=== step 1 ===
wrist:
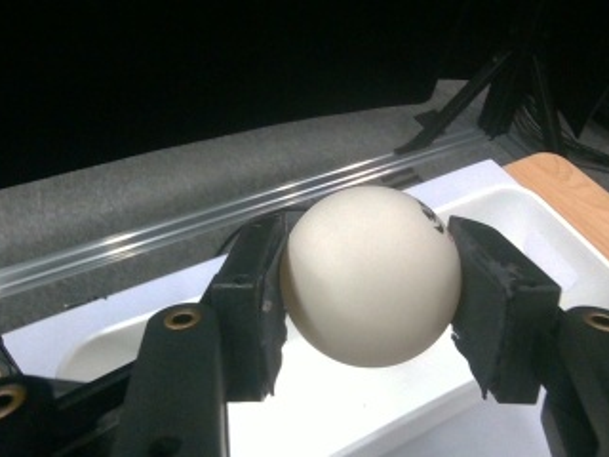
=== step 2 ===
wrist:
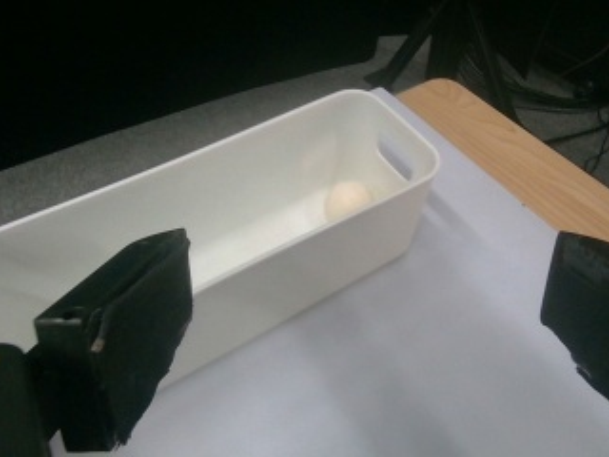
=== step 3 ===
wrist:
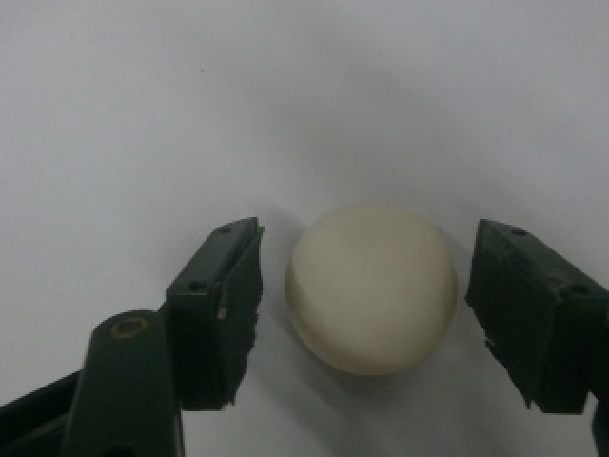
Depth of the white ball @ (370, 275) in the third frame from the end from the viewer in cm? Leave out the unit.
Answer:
8.2
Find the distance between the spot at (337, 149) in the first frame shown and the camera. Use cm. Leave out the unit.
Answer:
141.7
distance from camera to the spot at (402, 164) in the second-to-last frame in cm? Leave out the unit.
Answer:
33.8
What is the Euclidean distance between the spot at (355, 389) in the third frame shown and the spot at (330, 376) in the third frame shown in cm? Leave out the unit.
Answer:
0.8
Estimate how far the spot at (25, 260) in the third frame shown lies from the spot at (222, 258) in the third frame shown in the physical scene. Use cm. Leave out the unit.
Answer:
8.2
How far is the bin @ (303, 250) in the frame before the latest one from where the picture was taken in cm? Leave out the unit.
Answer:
22.8
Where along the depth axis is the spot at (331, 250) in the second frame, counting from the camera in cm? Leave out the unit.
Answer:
24.5
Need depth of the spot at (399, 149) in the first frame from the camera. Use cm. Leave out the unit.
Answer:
137.9
